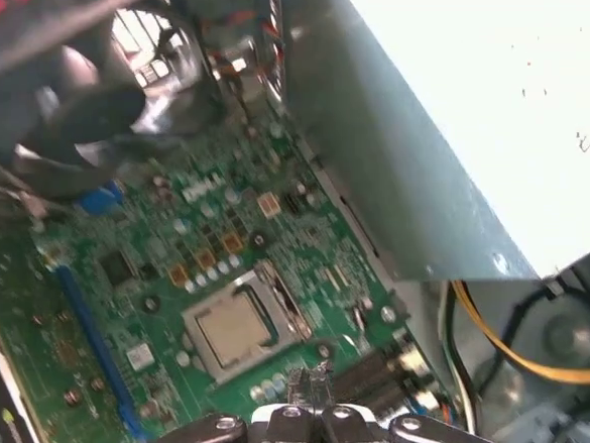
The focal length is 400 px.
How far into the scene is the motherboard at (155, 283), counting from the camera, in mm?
237 mm
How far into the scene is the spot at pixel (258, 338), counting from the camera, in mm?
227 mm
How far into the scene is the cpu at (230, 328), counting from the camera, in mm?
227 mm
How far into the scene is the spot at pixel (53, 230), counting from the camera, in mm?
242 mm
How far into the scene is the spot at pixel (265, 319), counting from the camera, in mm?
231 mm
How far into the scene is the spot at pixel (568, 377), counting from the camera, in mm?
179 mm
